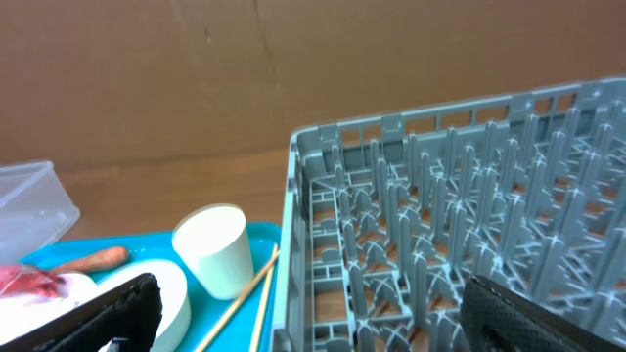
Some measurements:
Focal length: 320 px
Relative to the gripper, the white cup is on the left.
The forward distance from the fingertips along the approach axis to the white cup is 20 centimeters.
The straight-line distance between the gripper tips and the teal tray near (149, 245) is 44 centimeters.
In camera coordinates, the carrot has a depth of 42 centimeters.
The lateral shift required before the jaws line up with the carrot is 27 centimeters left.
